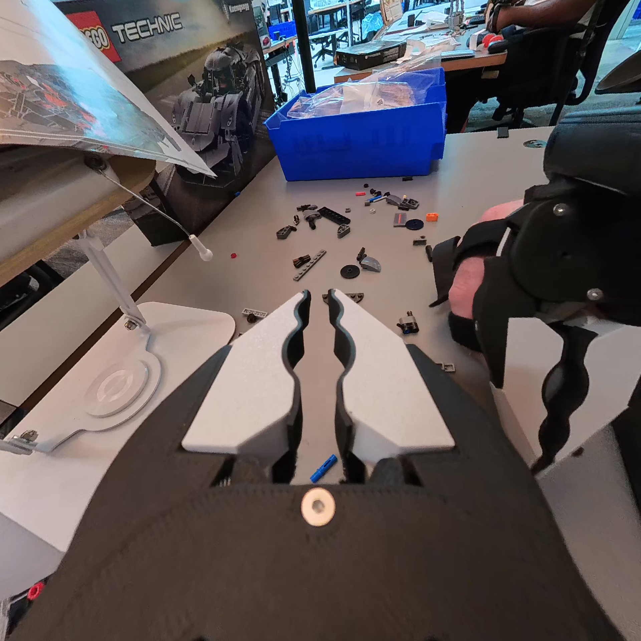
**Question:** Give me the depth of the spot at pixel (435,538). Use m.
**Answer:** 0.045m

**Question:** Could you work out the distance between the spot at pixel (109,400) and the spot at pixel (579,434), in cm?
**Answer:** 35.7cm

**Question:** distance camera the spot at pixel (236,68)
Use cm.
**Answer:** 47.9cm

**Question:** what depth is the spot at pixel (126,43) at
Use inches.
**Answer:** 12.6in

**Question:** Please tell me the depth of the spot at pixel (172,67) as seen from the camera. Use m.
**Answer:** 0.374m

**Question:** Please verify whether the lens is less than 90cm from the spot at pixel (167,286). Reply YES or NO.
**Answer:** YES

